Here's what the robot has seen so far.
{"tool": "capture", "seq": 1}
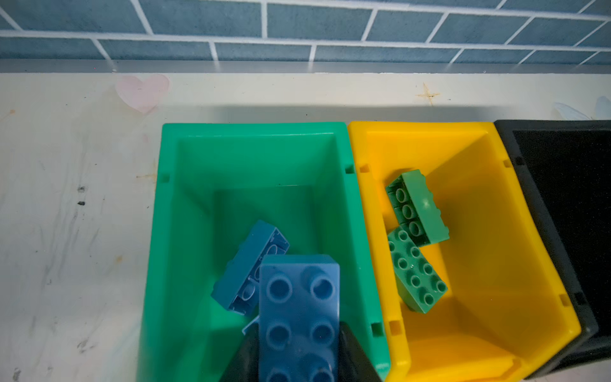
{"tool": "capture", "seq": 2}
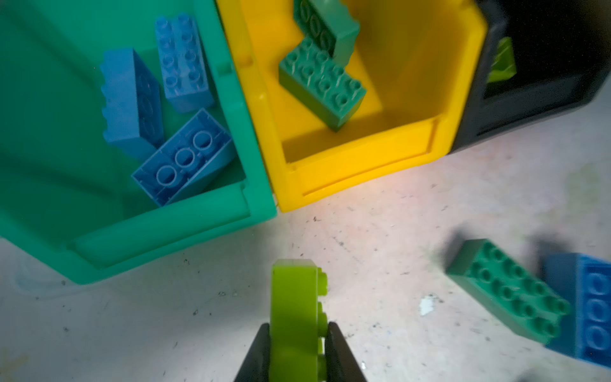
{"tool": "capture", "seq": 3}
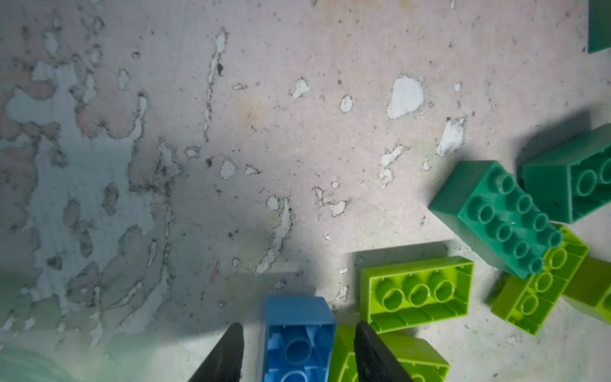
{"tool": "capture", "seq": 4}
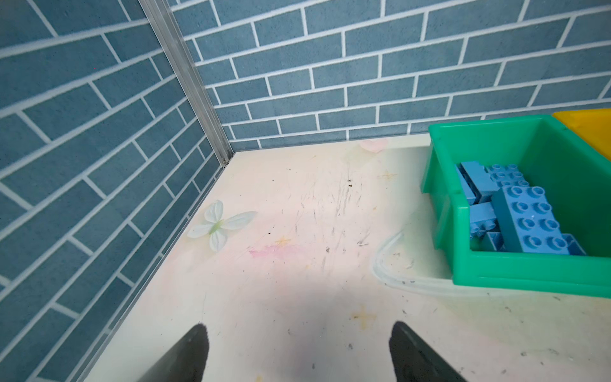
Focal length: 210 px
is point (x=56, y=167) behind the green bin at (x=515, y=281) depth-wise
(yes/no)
yes
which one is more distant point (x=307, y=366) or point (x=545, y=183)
point (x=545, y=183)
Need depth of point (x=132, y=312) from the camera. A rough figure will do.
28 cm
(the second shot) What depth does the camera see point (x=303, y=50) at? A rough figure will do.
16 cm
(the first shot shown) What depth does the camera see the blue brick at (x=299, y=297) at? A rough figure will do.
8 cm
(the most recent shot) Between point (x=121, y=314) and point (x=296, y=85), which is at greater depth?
point (x=296, y=85)
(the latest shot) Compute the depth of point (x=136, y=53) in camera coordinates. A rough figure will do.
36 cm
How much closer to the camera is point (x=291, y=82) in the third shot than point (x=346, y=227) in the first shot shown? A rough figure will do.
4 cm
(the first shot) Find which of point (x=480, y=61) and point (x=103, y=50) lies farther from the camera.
point (x=480, y=61)
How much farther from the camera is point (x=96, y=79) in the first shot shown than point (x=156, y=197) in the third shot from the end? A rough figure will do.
9 cm
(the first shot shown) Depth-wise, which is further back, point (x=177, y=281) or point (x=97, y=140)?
point (x=97, y=140)
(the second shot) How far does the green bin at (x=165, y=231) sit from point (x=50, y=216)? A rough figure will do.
6 cm
